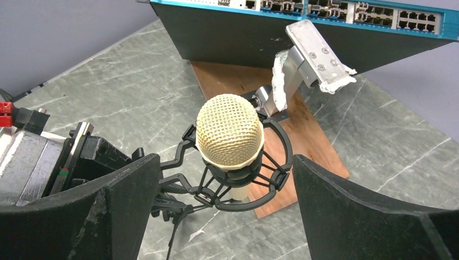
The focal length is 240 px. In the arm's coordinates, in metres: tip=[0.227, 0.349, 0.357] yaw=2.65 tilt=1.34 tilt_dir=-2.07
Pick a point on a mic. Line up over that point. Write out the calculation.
Mic: at (230, 134)
Going straight down, the gripper lands at: (224, 169)
Error right in the image: about 0.004 m
Error up in the image: about 0.018 m
Image right, in the arm's axes = (cos(yaw), sin(yaw)) = (cos(2.65), sin(2.65)) = (-0.882, 0.472)
Image up, in the arm's axes = (-sin(yaw), cos(yaw)) = (-0.472, -0.882)
Move = error right * image right + error up * image up = 0.004 * (-0.882, 0.472) + 0.018 * (-0.472, -0.882) = (-0.012, -0.014) m
Goal = tip + move = (0.227, 0.349) + (-0.012, -0.014) = (0.215, 0.335) m
Length of the move = sqrt((-0.012)^2 + (-0.014)^2) = 0.018 m
Already lined up (within 0.02 m)? 0.018 < 0.02, so yes
